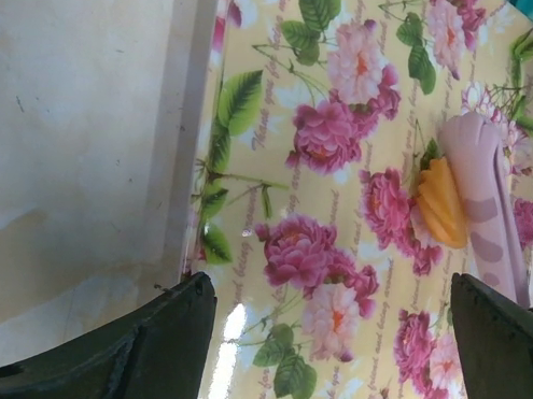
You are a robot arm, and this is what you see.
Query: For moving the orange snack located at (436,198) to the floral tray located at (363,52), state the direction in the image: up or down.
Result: Up
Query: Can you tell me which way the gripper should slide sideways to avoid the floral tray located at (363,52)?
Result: Left
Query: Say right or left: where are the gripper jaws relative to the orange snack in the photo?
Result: Left
